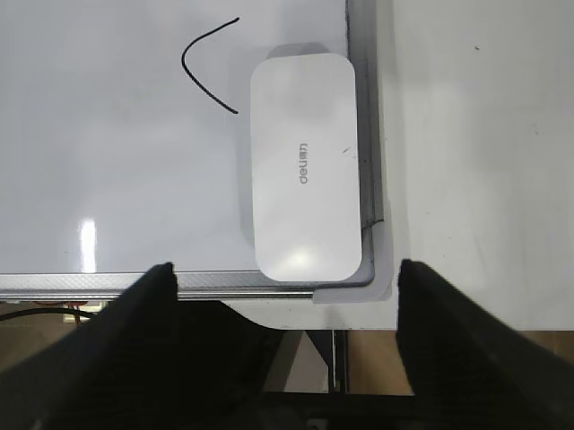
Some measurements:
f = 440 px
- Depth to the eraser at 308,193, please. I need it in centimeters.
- I'd estimate 24.0 cm.
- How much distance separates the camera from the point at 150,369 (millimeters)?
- 100 mm.
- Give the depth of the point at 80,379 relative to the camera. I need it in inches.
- Depth: 2.7 in.
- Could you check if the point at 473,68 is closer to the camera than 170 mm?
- Nope
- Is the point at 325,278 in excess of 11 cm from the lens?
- Yep
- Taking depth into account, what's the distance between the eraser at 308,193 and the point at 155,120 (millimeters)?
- The distance is about 120 mm.
